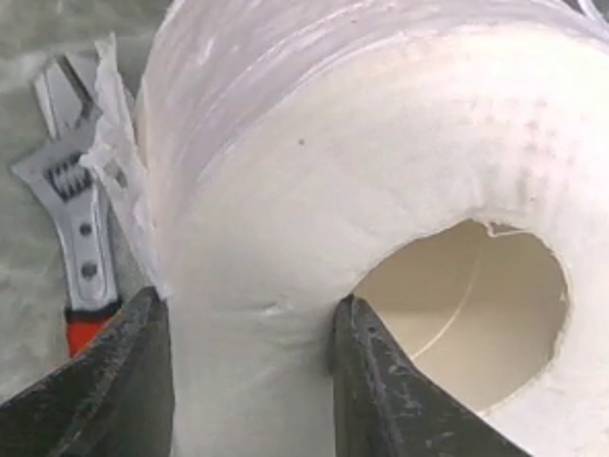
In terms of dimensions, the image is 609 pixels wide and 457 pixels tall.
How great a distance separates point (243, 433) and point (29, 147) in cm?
30.9

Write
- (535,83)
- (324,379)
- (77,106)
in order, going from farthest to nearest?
(77,106) > (324,379) > (535,83)

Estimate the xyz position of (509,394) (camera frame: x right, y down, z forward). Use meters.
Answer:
(0.036, 0.029, 0.158)

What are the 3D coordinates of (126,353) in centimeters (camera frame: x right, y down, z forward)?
(-2.2, 1.5, 11.1)

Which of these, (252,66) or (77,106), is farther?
(77,106)

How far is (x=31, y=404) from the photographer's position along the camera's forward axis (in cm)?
9.5

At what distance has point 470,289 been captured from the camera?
163 millimetres

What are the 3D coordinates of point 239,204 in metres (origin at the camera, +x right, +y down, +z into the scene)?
(-0.010, -0.004, 0.132)

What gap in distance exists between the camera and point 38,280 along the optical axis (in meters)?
0.44

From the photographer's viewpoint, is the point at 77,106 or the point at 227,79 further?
the point at 77,106

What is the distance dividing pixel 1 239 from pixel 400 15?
13.41 inches

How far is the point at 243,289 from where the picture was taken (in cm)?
13.9

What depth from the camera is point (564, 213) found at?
13.9 cm

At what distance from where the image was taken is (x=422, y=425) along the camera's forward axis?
91mm

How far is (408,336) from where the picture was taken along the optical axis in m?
0.17

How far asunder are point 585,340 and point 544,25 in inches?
2.23

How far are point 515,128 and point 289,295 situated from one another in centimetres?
4.3

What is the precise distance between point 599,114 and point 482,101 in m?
0.02

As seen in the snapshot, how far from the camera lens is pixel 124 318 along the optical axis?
12.8 centimetres

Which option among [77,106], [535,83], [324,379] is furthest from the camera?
[77,106]

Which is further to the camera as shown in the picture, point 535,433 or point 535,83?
point 535,433

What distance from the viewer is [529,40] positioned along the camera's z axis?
0.13 m
